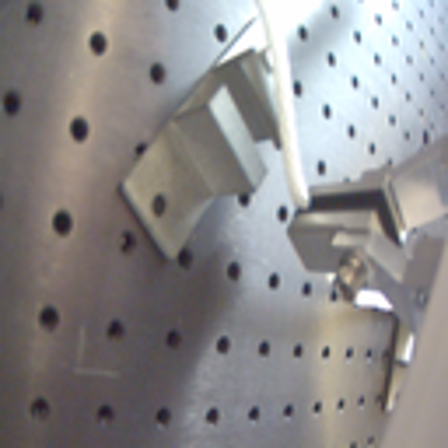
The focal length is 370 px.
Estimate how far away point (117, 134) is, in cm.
12.5
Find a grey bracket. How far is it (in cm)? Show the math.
Pixel: (208, 152)
Opposite edges: (173, 122), (255, 188)
Apparent span = √((255 − 173)² + (188 − 122)²) = 105 px
Physical span ≈ 3.6 cm
Distance from the camera = focal length × physical span / apparent span = 370 × 3.6 / 105 = 12.7 cm
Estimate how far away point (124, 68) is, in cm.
12.6
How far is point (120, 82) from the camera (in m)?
0.12
